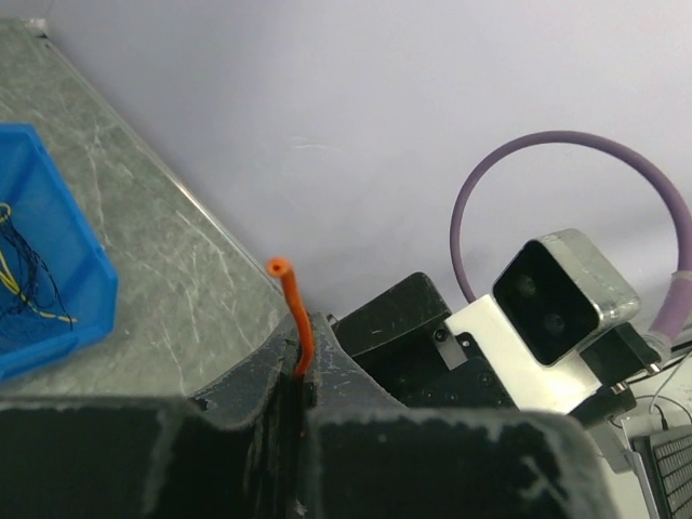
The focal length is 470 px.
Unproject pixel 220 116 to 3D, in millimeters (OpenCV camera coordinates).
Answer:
(-205, -232, 749)

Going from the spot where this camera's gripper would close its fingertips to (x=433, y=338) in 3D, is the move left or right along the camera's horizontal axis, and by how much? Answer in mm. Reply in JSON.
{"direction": "right", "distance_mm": 50}

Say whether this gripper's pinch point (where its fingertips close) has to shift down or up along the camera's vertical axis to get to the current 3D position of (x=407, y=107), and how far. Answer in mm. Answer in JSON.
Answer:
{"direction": "up", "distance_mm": 231}

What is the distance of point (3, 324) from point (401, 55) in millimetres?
575

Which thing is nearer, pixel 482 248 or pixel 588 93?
pixel 588 93

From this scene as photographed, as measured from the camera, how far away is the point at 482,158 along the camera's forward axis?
0.653 m

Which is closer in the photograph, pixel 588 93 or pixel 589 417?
pixel 589 417

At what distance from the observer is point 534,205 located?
669 millimetres

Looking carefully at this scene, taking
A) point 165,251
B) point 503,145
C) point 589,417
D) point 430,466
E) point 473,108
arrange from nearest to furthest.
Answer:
1. point 430,466
2. point 589,417
3. point 503,145
4. point 473,108
5. point 165,251

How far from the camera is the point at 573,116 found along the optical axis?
1.987ft

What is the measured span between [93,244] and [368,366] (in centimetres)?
39.1

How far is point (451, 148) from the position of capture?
667 millimetres

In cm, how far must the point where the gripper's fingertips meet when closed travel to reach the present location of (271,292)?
65.3

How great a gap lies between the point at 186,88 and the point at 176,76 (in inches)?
0.93

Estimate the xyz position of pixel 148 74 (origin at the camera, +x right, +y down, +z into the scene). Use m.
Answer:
(-0.325, -0.305, 0.752)

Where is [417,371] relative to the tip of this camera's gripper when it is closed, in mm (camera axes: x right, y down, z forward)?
(43, 29, 52)

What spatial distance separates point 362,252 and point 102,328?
1.395 ft

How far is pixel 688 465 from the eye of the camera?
67.1 cm

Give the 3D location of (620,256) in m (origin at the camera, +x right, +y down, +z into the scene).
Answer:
(0.385, -0.004, 0.670)

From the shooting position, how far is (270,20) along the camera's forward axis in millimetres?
659

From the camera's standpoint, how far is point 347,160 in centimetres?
72.0

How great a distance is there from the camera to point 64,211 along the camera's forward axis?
0.482 metres

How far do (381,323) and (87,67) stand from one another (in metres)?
0.828

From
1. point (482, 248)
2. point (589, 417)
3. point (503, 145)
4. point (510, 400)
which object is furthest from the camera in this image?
point (482, 248)

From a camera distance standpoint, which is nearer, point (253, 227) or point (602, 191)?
point (602, 191)

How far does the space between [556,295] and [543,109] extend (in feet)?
1.669

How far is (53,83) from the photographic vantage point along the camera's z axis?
0.694m
